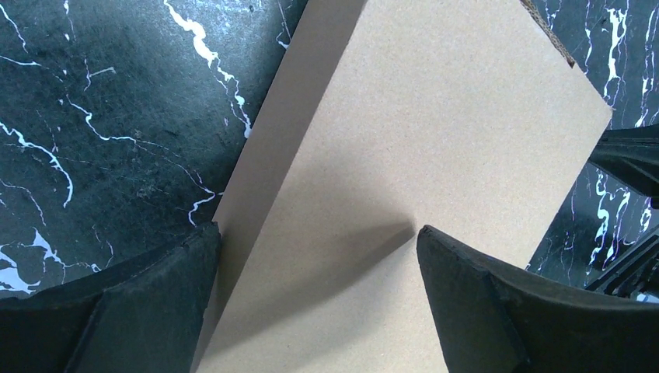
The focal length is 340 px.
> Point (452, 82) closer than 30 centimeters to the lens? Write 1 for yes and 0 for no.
1
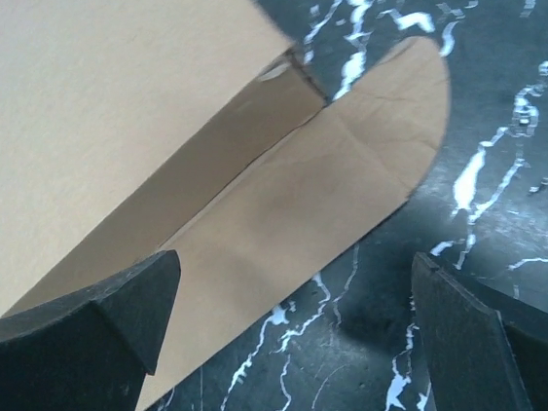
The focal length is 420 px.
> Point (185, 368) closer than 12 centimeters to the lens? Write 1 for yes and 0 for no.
0
